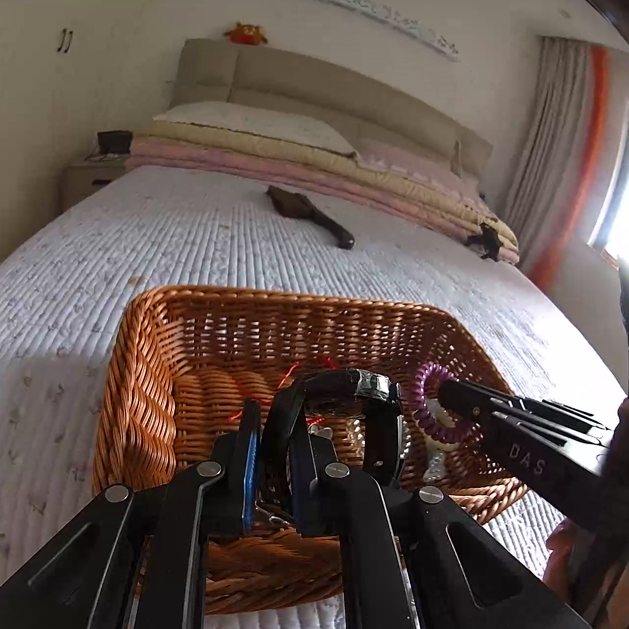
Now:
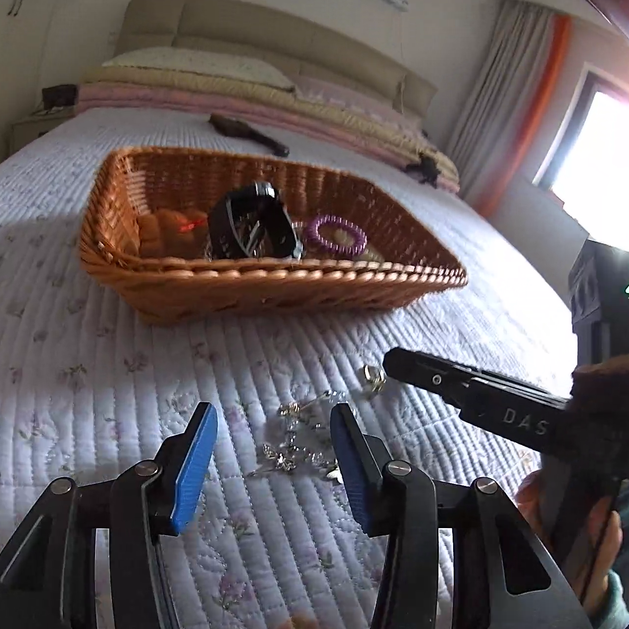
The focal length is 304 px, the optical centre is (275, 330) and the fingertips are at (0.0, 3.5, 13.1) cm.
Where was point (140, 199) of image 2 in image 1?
[178, 354]
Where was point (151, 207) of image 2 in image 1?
[192, 363]
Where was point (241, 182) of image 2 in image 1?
[303, 335]
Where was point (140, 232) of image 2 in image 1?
[176, 411]
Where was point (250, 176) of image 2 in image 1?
[315, 323]
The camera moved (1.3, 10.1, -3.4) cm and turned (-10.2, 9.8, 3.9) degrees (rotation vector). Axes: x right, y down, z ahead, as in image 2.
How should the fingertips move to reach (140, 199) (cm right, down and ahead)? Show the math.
Match in image 1: (178, 354)
Lens distortion: too large to triangulate
Depth: about 22.8 cm
Right of the camera: about -11.8 cm
Down from the camera: about -11.5 cm
From the fingertips = (right, down, depth) - fingertips = (-11.8, -11.5, 22.8) - (0.0, 3.5, 13.1) = (-11.8, -15.0, 9.7) cm
Would the fingertips close on that exact spot? no
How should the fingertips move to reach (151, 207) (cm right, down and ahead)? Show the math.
Match in image 1: (192, 363)
Lens distortion: too large to triangulate
Depth: about 23.8 cm
Right of the camera: about -11.1 cm
Down from the camera: about -11.0 cm
From the fingertips = (right, down, depth) - fingertips = (-11.1, -11.0, 23.8) - (0.0, 3.5, 13.1) = (-11.1, -14.5, 10.7) cm
Would the fingertips close on that exact spot? no
